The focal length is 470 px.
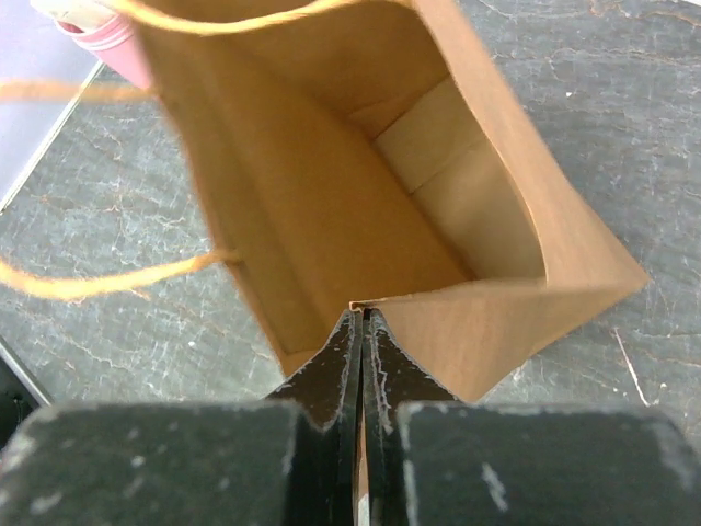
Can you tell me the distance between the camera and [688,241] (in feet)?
1.232

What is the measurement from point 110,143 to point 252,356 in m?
0.355

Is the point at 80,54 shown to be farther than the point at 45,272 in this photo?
Yes

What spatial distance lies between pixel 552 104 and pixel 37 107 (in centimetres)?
69.0

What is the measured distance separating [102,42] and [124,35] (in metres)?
0.023

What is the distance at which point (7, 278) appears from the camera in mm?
631

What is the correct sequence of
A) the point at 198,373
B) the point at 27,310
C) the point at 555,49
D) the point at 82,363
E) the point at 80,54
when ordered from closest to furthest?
the point at 555,49, the point at 198,373, the point at 82,363, the point at 27,310, the point at 80,54

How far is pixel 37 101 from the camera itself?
69.3cm

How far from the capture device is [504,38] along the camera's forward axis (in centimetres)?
46.9

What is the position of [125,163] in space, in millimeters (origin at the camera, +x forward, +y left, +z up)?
(605, 283, 125)

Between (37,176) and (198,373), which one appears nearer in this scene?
(198,373)

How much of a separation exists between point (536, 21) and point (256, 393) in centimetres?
46.4

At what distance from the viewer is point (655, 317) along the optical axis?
37.2cm

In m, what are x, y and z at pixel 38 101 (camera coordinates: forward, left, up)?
(0.693, 0.447, 0.232)

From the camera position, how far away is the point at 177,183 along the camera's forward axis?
0.569 meters

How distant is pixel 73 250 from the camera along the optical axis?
60.2cm

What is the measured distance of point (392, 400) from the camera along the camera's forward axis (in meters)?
0.077

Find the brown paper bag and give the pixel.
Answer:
[344,197]
